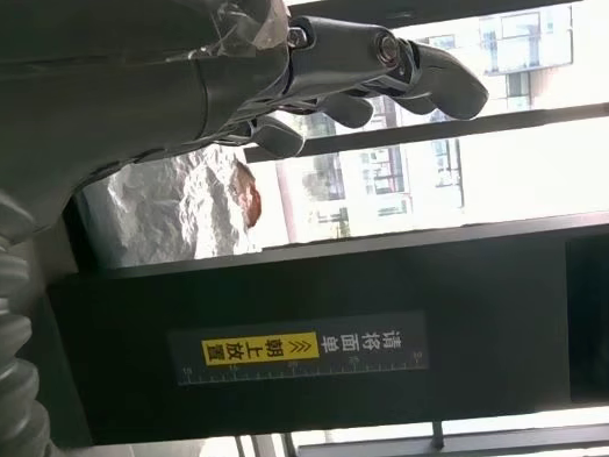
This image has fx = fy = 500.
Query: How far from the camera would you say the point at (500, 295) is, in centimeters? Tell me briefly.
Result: From the lens, the point at (500, 295) is about 31.2 cm away.
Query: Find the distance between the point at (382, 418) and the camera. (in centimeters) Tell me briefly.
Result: The camera sees the point at (382, 418) at a depth of 34.8 cm.
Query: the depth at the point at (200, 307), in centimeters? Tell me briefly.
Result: Looking through the camera, the point at (200, 307) is about 36.5 cm away.
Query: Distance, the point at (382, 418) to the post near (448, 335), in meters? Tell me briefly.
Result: As the crow flies, the point at (382, 418) to the post near (448, 335) is 0.079 m.
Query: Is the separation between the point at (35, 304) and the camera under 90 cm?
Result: yep
